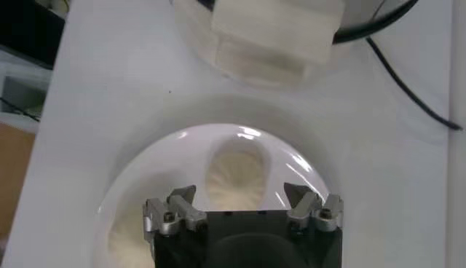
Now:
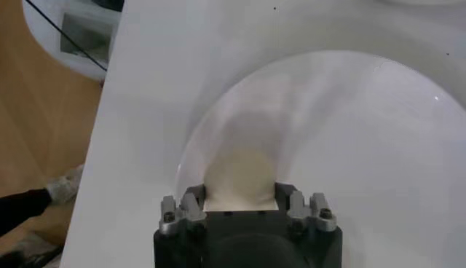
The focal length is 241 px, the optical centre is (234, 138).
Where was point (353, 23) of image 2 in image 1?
[230, 100]
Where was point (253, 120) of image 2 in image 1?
[156, 180]
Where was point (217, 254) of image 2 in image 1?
on the gripper
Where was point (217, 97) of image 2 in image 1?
[129, 163]
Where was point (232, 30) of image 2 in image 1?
[139, 111]
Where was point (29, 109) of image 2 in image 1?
out of view
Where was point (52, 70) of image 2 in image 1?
out of view
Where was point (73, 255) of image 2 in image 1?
out of view
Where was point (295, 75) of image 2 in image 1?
[184, 144]
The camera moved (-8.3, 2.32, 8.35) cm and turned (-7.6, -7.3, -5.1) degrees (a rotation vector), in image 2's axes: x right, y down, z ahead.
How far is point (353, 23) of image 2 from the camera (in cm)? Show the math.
In image 1: (230, 100)
Lens distortion: small
Without the rotation = (230, 100) rotated by (7.6, 7.3, 5.1) degrees = (266, 67)
Parallax in x = 266 − 353 = -87 px
Pixels from centre = 266 − 234 = 32 px
Depth = (focal length × move right − pixels from centre × move ahead) / parallax = (241 × (-8.3) − 32 × 8.35) / (-87) = (-2000.3 − 267.2) / (-87) = -2267.5 / (-87) = 26.1 cm
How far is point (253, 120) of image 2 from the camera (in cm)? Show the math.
In image 1: (156, 180)
Lens distortion: small
Without the rotation = (156, 180) rotated by (7.6, 7.3, 5.1) degrees = (188, 141)
Parallax in x = 188 − 253 = -65 px
Pixels from centre = 188 − 234 = -46 px
Depth = (focal length × move right − pixels from centre × move ahead) / parallax = (241 × (-8.3) − (-46) × 8.35) / (-65) = (-2000.3 − (-384.1)) / (-65) = -1616.2 / (-65) = 24.9 cm
